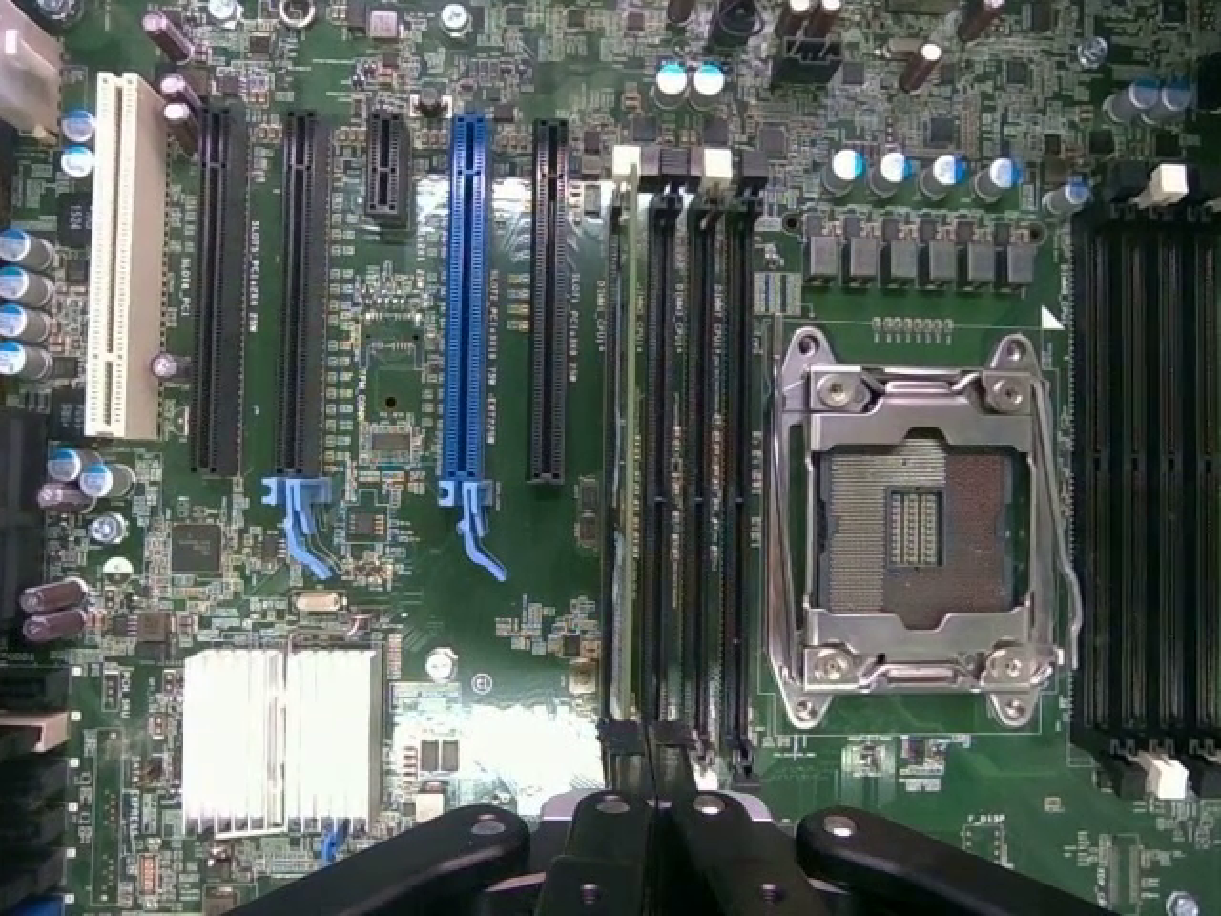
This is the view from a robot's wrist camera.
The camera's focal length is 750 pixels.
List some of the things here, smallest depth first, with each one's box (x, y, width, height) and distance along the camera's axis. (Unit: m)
silver heatsink: [183, 649, 199, 187], 0.179 m
green motherboard: [0, 0, 1221, 916], 0.189 m

